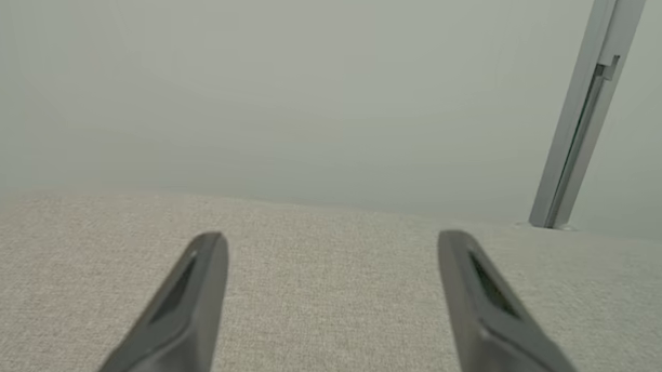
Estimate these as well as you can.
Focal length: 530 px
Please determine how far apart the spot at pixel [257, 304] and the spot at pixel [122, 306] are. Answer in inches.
3.2 in.

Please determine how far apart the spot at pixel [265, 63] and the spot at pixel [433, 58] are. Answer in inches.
8.9 in.

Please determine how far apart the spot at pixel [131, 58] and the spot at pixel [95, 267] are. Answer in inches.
16.6 in.

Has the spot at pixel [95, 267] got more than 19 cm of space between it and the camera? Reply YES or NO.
YES.

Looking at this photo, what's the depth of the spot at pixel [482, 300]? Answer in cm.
8.4 cm.

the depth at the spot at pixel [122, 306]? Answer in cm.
33.2 cm.

